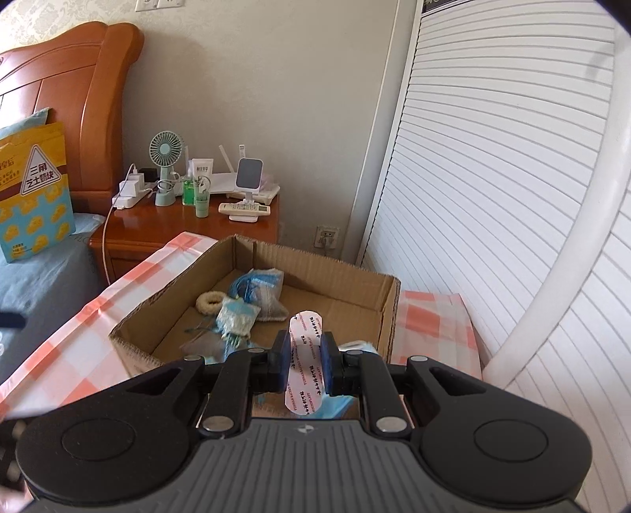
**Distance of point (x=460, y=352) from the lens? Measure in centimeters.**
38.2

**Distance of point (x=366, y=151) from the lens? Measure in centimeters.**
92.8

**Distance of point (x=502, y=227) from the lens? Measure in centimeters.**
40.2

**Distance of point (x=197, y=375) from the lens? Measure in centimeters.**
7.9

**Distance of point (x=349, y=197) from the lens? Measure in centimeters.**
103.0

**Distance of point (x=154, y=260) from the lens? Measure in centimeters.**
45.9

